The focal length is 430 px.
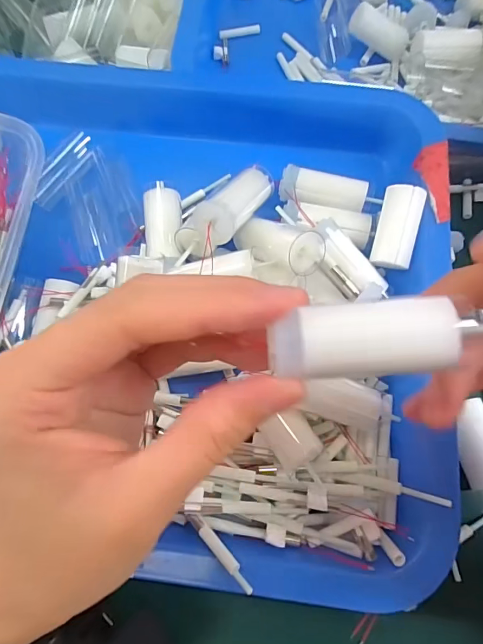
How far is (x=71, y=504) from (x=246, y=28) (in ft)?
1.09

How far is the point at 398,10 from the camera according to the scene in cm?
32.8

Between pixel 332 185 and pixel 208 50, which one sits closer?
pixel 332 185

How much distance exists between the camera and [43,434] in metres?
0.11

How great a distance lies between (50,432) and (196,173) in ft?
0.68

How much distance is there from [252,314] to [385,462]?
5.29 inches

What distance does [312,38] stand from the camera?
308mm

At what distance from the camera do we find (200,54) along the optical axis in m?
0.30

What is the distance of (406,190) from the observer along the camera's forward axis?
8.39 inches

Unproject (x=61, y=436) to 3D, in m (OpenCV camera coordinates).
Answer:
(-0.047, 0.030, 0.112)

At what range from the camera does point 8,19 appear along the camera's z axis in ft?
1.19

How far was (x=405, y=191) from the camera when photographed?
21.3cm

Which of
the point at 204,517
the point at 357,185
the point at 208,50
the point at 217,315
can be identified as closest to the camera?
the point at 217,315

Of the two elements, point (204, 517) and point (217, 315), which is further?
point (204, 517)

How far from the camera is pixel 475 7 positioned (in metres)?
0.30

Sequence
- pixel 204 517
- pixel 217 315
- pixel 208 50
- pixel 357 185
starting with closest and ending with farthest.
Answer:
pixel 217 315 → pixel 204 517 → pixel 357 185 → pixel 208 50

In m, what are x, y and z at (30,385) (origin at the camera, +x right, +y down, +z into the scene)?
(-0.051, 0.015, 0.103)

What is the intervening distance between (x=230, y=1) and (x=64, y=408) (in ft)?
1.12

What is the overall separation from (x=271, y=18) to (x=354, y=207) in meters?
0.18

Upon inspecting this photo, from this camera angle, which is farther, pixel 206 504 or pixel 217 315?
pixel 206 504

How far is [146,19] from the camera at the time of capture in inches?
12.32

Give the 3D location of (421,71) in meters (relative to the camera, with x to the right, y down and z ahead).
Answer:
(0.125, -0.175, 0.298)

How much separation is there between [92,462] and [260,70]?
0.951 feet
